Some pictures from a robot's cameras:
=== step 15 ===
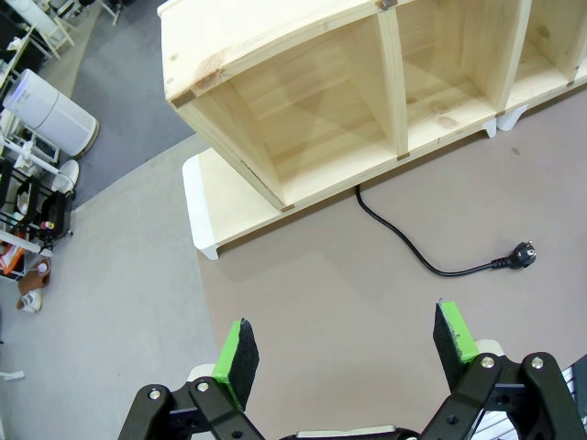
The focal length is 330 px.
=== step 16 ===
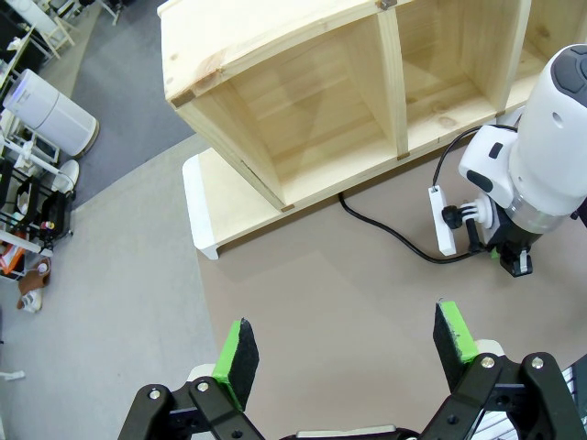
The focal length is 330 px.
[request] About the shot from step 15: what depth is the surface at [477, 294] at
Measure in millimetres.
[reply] 426
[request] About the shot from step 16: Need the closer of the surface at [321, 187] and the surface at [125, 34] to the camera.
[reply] surface at [321, 187]
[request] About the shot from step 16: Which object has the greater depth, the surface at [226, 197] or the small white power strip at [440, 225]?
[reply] surface at [226, 197]
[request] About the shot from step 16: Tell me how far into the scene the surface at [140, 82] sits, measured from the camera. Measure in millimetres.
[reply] 2231
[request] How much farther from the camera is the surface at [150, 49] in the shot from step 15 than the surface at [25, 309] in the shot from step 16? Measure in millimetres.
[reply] 526
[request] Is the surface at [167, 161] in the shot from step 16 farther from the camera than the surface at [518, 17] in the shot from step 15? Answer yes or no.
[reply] yes
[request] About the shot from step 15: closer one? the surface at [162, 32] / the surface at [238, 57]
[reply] surface at [238, 57]
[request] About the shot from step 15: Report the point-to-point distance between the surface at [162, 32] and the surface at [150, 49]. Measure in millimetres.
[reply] 2678
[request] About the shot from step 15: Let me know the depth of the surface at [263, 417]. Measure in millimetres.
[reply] 468
